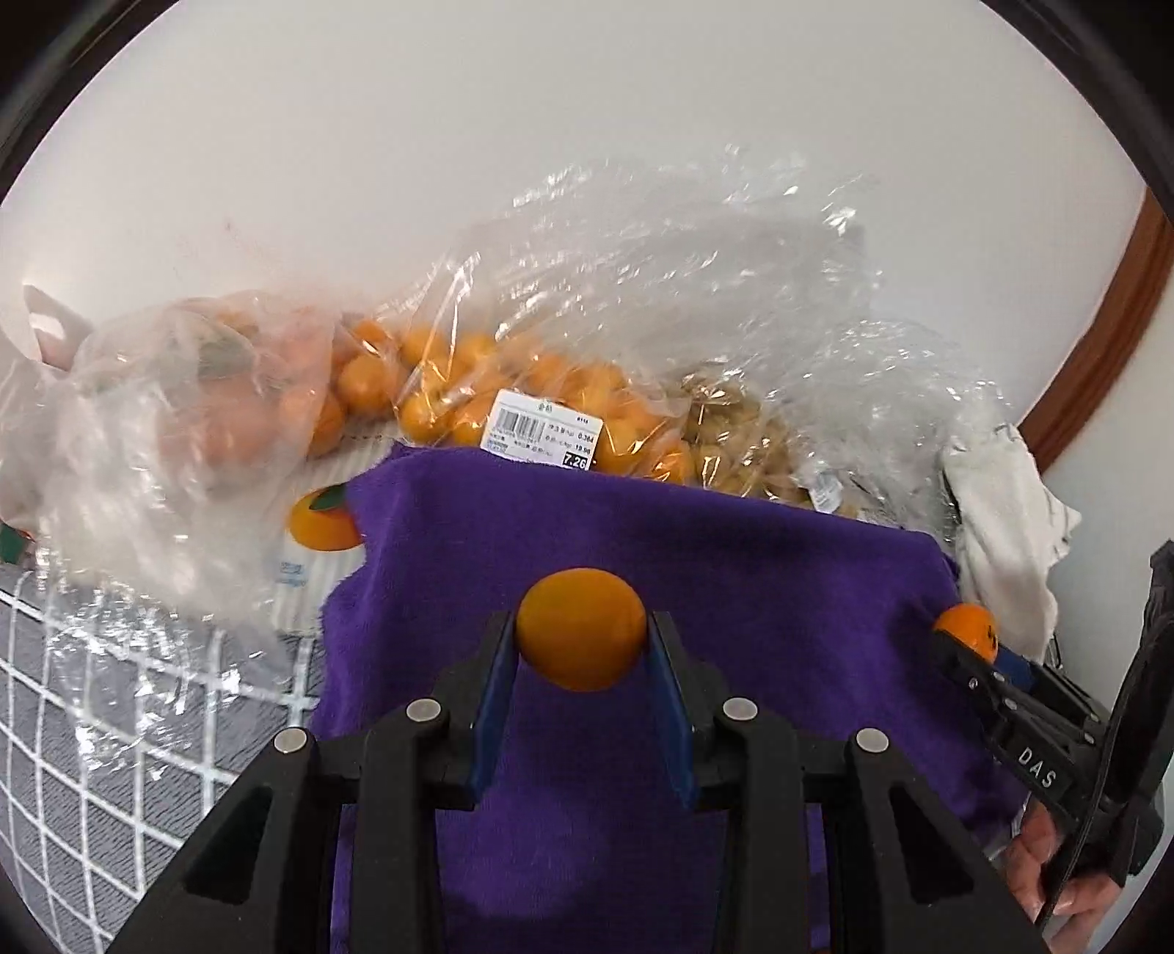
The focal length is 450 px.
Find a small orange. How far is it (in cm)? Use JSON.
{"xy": [580, 624], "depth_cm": 10.8}
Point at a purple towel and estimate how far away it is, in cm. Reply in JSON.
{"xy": [580, 853], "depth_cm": 13.4}
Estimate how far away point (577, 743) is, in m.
0.161
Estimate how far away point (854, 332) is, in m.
0.252
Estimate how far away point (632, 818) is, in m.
0.146
